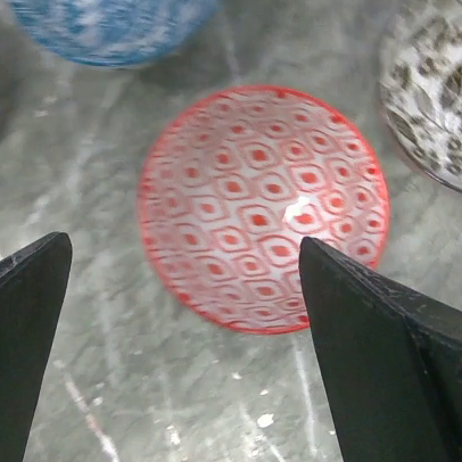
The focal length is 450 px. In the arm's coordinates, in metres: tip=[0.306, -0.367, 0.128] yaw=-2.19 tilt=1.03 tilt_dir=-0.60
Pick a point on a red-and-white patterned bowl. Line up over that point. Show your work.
Red-and-white patterned bowl: at (261, 168)
Spot straight below the gripper: (198, 254)
Offset right in the picture: about 0.035 m
Offset up in the picture: about 0.049 m
Picture right, in the arm's axes = (cos(yaw), sin(yaw)) = (cos(-2.19), sin(-2.19)) = (-0.580, -0.814)
Picture up, in the arm's axes = (-sin(yaw), cos(yaw)) = (0.814, -0.580)
Move = offset right * picture right + offset up * picture up = 0.035 * (-0.580, -0.814) + 0.049 * (0.814, -0.580) = (0.020, -0.057) m
Target = tip + move = (0.306, -0.367) + (0.020, -0.057) = (0.326, -0.424) m
Length of the move = sqrt(0.020^2 + (-0.057)^2) = 0.060 m
Already lined up (within 0.02 m)? 0.060 >= 0.02, so no
